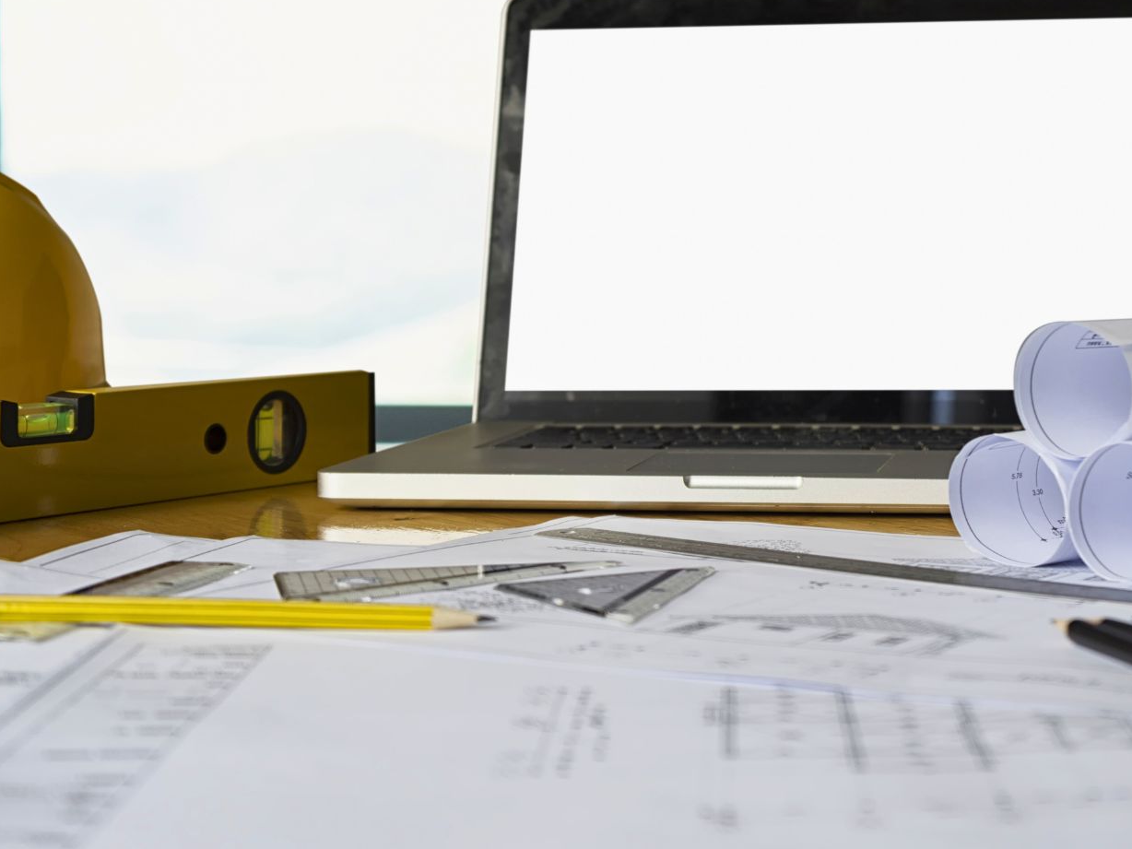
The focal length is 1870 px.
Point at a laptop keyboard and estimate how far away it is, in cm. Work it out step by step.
Pixel: (748, 438)
Edges: (494, 442), (1012, 428)
Span in the image = √((1012 − 494)² + (442 − 428)²) = 518 px
Real span ≈ 26.4 cm
Distance = focal length × real span ÷ span in the image = 1870 × 26.4 ÷ 518 = 95.3 cm
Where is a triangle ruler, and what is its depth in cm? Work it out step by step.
Pixel: (415, 581)
Edges: (278, 587), (617, 564)
Span in the image = √((617 − 278)² + (587 − 564)²) = 340 px
Real span ≈ 11.2 cm
Distance = focal length × real span ÷ span in the image = 1870 × 11.2 ÷ 340 = 61.6 cm
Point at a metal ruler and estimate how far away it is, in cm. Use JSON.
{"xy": [924, 574], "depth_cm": 63.5}
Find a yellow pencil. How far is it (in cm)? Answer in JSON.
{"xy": [182, 610], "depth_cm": 55.2}
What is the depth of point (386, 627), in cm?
54.9
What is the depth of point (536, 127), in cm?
107.4
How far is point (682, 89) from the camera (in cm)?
107.0
